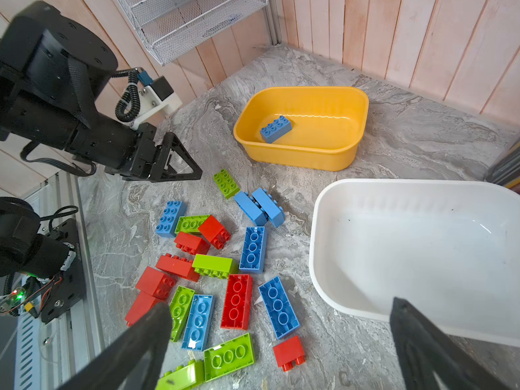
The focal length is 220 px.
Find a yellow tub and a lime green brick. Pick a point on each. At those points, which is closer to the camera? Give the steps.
Yellow tub: pixel (327, 111), depth ~ 48.0 cm
Lime green brick: pixel (180, 303), depth ~ 33.3 cm
Compare the depths: 33.3 < 48.0
Closer to the camera: lime green brick
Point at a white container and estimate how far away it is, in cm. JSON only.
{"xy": [453, 246], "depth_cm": 29.7}
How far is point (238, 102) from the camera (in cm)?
61.0
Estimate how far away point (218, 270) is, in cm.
32.5
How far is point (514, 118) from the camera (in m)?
0.398
